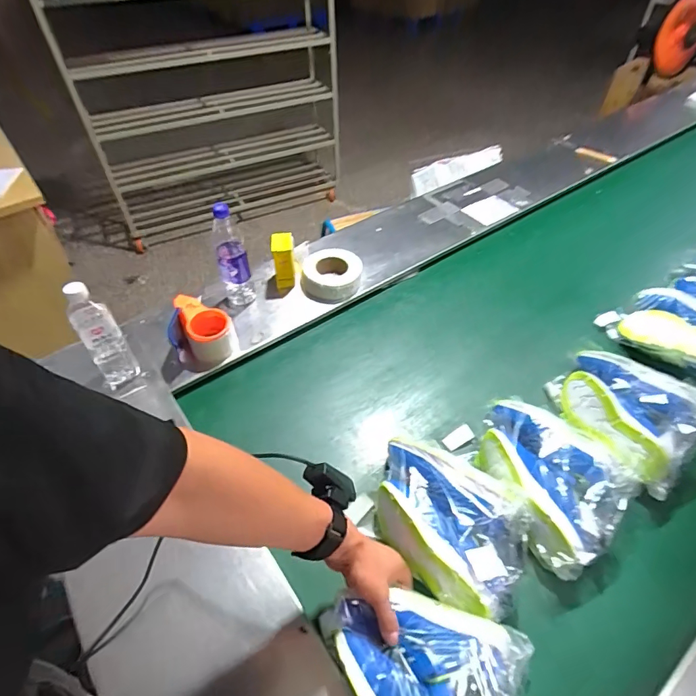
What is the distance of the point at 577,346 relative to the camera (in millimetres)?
919

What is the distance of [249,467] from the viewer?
404 mm

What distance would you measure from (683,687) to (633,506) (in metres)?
0.232

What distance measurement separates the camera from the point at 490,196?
1.326 meters

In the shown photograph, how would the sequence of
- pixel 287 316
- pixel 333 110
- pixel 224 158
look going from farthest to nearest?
pixel 333 110 → pixel 224 158 → pixel 287 316

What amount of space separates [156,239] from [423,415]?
1.951 m

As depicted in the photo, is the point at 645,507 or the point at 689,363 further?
the point at 689,363

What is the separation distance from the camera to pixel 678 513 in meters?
0.685

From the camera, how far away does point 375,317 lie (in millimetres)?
997

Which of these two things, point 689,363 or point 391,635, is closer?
point 391,635

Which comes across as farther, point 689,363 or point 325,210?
point 325,210

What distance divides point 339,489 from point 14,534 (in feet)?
1.133

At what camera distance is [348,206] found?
2.780 meters

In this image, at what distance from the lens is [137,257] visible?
2.171 metres

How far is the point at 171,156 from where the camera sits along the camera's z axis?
2249 millimetres

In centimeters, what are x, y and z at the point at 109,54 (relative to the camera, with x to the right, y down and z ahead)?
(-84.3, -103.9, 154.5)

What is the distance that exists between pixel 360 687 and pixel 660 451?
554 mm

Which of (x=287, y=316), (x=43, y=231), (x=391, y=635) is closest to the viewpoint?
(x=391, y=635)

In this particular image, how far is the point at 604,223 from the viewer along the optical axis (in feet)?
4.121

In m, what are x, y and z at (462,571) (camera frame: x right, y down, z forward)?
(0.145, 0.284, 0.555)

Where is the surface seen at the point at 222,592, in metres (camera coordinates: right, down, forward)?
(-0.177, 0.344, 0.615)

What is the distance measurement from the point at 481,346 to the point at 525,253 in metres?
0.375

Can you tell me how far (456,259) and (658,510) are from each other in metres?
0.703
